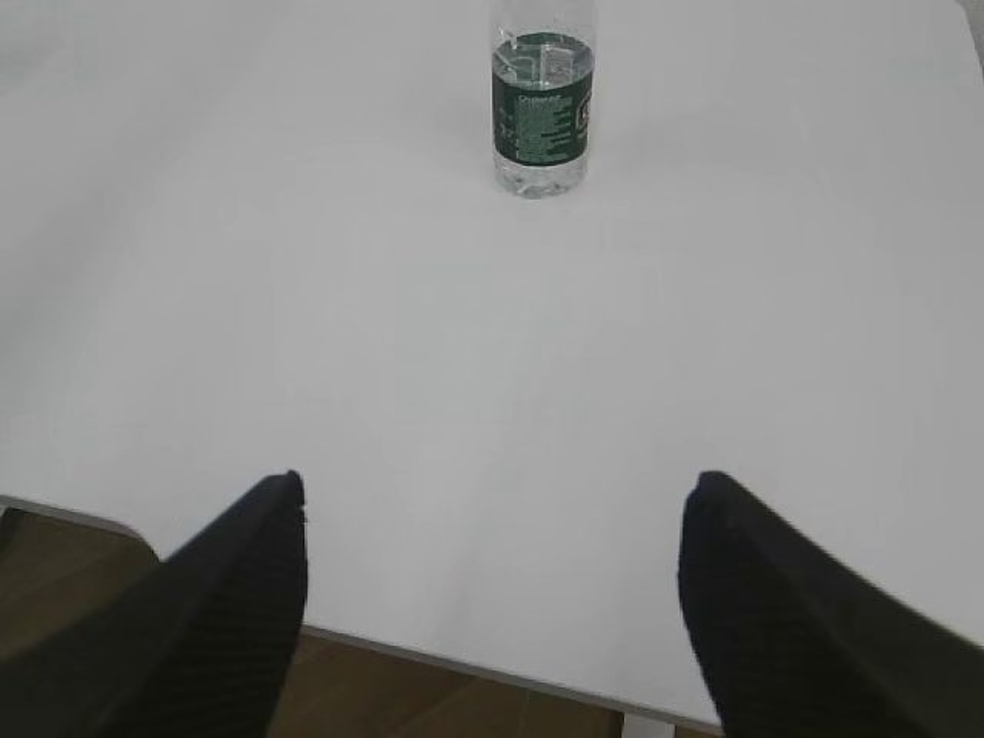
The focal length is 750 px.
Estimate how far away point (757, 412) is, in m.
0.386
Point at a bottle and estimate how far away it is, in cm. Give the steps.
Location: (541, 106)
Opposite edges: (491, 99), (591, 99)
Apparent size = 591 − 491 = 100 px
Physical size ≈ 5.9 cm
Depth = focal length × physical size ÷ apparent size = 750 × 5.9 ÷ 100 = 44.2 cm
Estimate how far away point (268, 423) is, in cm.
38.9
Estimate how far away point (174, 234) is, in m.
0.473
